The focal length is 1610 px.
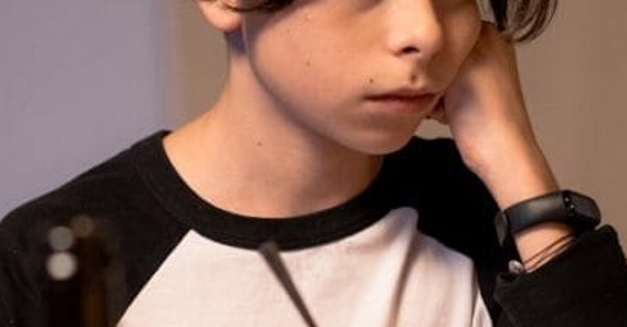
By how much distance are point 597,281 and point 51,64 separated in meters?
1.02

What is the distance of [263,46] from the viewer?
108cm

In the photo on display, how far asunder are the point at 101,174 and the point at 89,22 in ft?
2.53

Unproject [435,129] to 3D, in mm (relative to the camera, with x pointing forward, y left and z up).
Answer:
(2146, -162, 46)

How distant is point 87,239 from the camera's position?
492 mm

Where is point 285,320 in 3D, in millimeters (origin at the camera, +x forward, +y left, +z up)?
(1132, 20, -110)

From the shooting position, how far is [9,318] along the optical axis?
1054 millimetres

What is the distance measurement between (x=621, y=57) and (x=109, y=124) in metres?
0.85

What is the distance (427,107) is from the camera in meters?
1.06

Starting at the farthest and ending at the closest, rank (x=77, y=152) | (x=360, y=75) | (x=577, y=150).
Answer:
(x=577, y=150) → (x=77, y=152) → (x=360, y=75)

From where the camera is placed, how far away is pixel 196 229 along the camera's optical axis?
1130 mm

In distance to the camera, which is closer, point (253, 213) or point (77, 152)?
point (253, 213)

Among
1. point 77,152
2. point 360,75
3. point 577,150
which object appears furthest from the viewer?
point 577,150

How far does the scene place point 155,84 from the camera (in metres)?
1.87

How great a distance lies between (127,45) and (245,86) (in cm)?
77

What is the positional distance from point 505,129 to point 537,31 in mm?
115

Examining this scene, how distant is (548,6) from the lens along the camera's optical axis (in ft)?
3.95

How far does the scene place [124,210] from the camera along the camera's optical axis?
1143mm

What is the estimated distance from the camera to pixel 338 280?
1162mm

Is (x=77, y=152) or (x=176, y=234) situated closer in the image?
(x=176, y=234)

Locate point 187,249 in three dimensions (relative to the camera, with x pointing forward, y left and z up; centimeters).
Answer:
(113, 9, -6)

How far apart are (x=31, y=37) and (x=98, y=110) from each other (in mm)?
125
